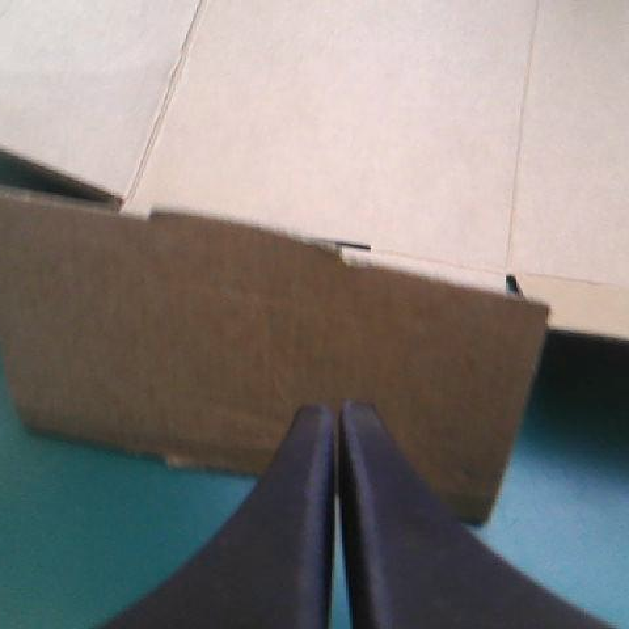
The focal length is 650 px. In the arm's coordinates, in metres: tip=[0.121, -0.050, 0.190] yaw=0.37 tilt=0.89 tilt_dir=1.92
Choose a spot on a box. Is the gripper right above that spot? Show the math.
Box: at (328, 180)
Spot straight below the gripper: (333, 553)
Offset right in the image ≈ 0.002 m
Offset up in the image ≈ 0.163 m
Image right, in the arm's axes = (cos(yaw), sin(yaw)) = (cos(0.37), sin(0.37)) = (0.932, 0.362)
Image up, in the arm's axes = (-sin(yaw), cos(yaw)) = (-0.362, 0.932)
Move = offset right × image right + offset up × image up = 0.002 × (0.932, 0.362) + 0.163 × (-0.362, 0.932) = (-0.057, 0.153) m
Goal = tip + move = (0.121, -0.050) + (-0.057, 0.153) = (0.064, 0.103) m
Distance to move = √((-0.057)² + 0.153²) = 0.163 m
Lined up (within 0.02 m)? 0.163 ≥ 0.02, so no
